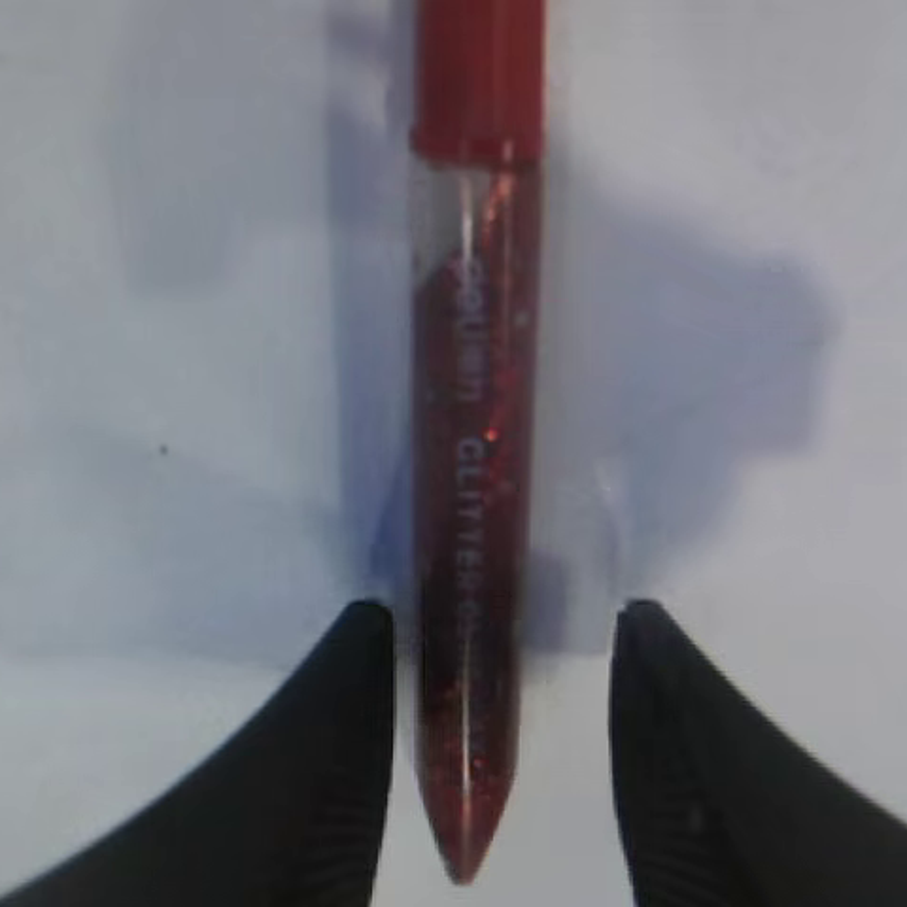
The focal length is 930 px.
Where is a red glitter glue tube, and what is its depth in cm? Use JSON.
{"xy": [479, 85], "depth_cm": 9.0}
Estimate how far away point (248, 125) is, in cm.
9.8
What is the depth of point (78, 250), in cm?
10.2
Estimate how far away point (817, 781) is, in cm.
7.8
